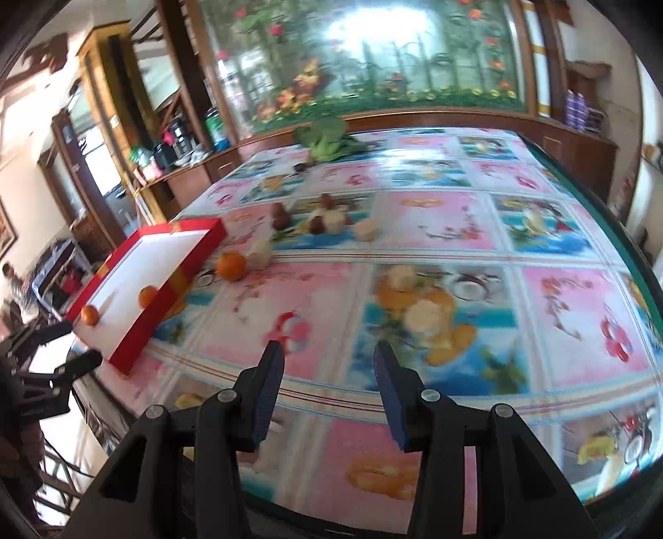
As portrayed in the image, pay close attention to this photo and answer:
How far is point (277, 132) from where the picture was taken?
1222 millimetres

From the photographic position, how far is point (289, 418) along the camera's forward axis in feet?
0.445

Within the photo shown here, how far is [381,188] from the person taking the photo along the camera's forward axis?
0.332 meters

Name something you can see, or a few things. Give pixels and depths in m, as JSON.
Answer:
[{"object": "glossy floral plastic tablecloth", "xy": [435, 231], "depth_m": 0.237}]

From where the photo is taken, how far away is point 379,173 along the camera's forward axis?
37.7cm

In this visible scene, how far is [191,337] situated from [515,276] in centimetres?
29.0

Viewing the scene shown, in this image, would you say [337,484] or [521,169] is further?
[521,169]

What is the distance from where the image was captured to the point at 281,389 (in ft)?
0.502

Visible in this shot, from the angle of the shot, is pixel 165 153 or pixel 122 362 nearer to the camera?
pixel 122 362

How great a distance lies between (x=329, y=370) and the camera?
157mm

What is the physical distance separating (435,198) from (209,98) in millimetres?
1732

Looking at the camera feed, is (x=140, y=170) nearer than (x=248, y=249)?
No

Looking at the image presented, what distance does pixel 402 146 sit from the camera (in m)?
0.460

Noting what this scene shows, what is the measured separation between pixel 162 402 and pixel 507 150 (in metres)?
0.653

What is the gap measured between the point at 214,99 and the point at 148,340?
60.71 inches

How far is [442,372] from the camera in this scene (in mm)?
135

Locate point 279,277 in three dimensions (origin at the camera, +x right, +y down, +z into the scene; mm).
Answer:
(-47, -3, 241)

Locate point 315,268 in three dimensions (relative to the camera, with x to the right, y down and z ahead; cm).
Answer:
(-1.3, -1.1, 23.8)
